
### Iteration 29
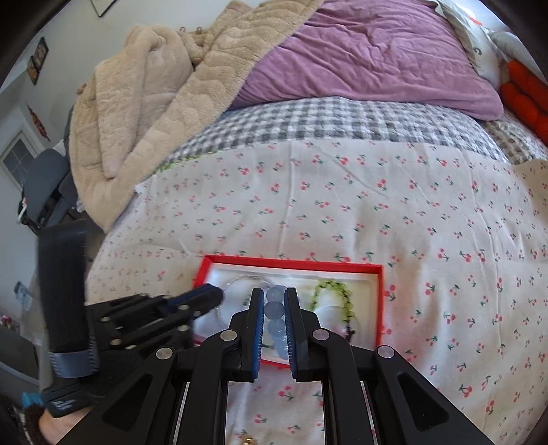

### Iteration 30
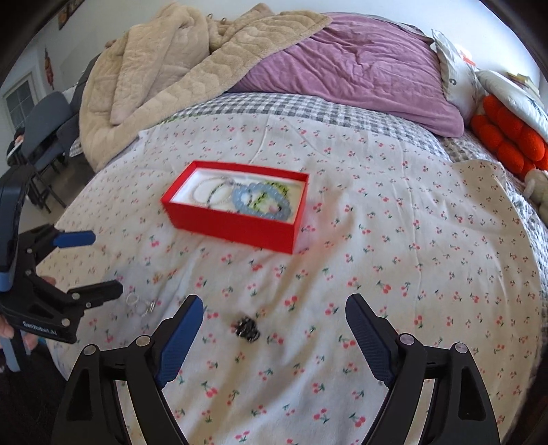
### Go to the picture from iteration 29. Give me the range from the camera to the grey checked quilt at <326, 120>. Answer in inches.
about 12.6 inches

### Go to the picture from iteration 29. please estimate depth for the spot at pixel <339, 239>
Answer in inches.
about 9.4 inches

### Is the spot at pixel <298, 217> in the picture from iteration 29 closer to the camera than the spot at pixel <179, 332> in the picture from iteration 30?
nope

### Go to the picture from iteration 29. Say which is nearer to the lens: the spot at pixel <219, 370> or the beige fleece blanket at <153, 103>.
the spot at pixel <219, 370>

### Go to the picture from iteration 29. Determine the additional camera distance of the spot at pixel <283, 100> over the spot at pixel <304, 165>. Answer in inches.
about 5.8 inches

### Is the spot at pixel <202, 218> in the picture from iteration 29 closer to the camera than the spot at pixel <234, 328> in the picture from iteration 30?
nope

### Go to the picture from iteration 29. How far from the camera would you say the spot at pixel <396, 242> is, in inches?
about 8.2 inches

